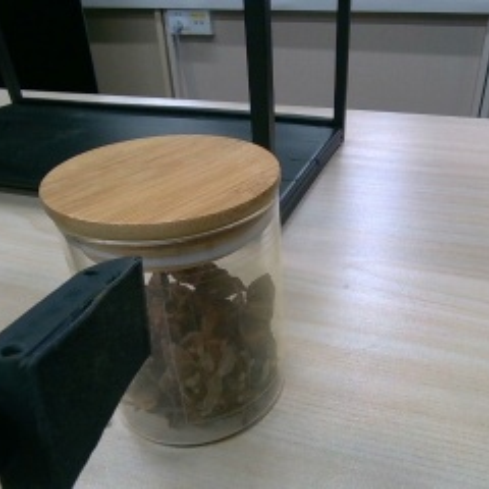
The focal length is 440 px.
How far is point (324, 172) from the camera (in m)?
0.36
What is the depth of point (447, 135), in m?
0.45
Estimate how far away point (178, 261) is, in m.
0.11
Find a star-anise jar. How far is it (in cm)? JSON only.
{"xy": [166, 198], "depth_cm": 11.3}
